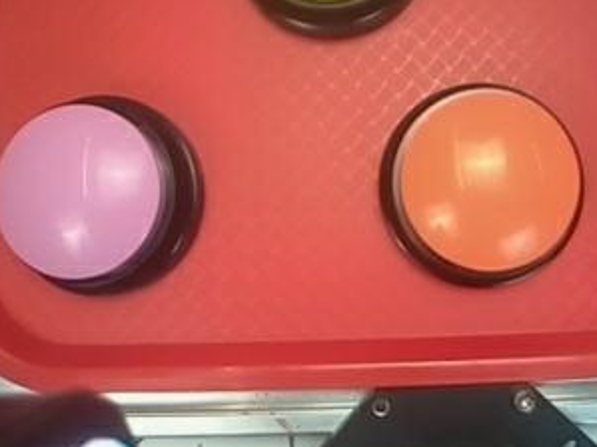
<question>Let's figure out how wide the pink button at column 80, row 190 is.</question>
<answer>~7.0 cm</answer>
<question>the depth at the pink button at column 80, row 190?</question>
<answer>~25.4 cm</answer>
